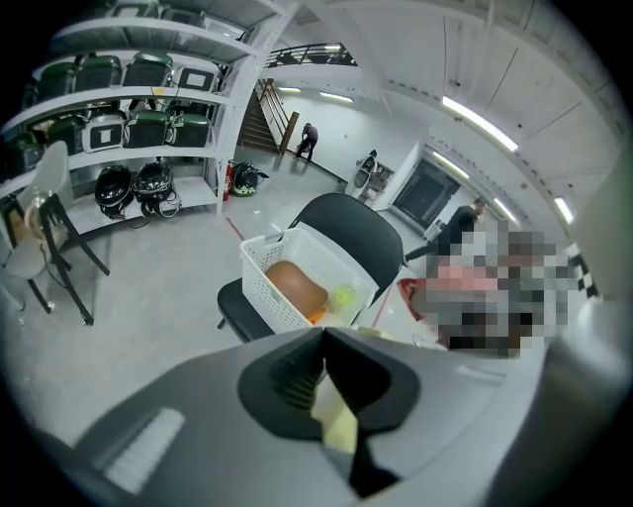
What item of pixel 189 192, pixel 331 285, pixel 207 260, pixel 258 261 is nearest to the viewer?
pixel 258 261

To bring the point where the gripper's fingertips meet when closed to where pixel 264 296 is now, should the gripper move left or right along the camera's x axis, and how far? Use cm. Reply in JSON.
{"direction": "left", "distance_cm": 15.4}

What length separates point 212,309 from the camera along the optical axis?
2.332 feet

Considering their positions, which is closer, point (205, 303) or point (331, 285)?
point (331, 285)

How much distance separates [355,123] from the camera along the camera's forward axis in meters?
3.42

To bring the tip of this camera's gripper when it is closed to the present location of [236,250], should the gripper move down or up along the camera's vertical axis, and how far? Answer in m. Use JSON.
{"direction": "up", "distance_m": 0.085}

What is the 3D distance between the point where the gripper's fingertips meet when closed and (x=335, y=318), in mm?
373

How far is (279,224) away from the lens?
1.64 meters

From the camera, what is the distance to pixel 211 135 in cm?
105.9

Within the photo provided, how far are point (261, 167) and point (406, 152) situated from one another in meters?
3.49

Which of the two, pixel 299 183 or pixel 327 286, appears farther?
pixel 299 183

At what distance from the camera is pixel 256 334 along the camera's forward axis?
39.2 centimetres

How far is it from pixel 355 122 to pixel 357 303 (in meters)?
5.00

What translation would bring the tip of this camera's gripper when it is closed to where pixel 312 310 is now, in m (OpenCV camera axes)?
(-0.038, 0.131, 0.359)

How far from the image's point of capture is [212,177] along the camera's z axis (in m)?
1.25

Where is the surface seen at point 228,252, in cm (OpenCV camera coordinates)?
(-72.1, -1.5, 105.5)

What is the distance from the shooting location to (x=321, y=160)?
170.76 inches

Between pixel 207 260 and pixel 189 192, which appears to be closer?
pixel 207 260

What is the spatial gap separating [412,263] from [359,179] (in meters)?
2.23

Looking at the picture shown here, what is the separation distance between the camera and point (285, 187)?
2479mm

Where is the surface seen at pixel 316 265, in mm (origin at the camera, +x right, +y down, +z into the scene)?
(-20, 44, 548)

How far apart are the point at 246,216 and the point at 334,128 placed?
4.32 meters

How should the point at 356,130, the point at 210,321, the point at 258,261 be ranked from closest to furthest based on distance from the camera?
the point at 258,261 < the point at 210,321 < the point at 356,130

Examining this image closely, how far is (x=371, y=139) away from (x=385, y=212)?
2.49m

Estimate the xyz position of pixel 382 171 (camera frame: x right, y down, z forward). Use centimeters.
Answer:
(158.8, -214.9, 345.6)

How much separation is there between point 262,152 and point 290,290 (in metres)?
4.50

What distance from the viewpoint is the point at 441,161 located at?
360.1cm
